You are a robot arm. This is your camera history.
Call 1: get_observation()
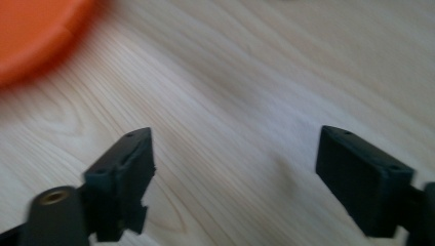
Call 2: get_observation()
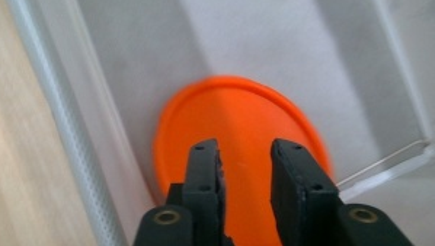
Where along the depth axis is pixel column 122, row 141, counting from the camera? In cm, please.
Approximately 26.5 centimetres.

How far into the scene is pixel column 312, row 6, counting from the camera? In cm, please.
Approximately 29.9 centimetres.

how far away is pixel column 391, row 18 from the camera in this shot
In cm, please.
Approximately 30.7 centimetres.

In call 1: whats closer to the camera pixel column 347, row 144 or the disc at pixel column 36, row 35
Pixel column 347, row 144.

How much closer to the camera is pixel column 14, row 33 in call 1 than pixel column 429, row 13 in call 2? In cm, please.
13.5 centimetres.

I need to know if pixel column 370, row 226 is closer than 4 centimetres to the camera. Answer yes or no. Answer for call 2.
No.

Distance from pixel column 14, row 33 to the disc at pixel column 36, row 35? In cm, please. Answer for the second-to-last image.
Approximately 1.3 centimetres.

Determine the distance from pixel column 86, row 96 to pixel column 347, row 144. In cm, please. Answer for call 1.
Approximately 13.2 centimetres.

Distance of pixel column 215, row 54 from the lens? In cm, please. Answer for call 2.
Approximately 28.1 centimetres.

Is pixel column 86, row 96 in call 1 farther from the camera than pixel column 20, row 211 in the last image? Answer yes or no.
No.

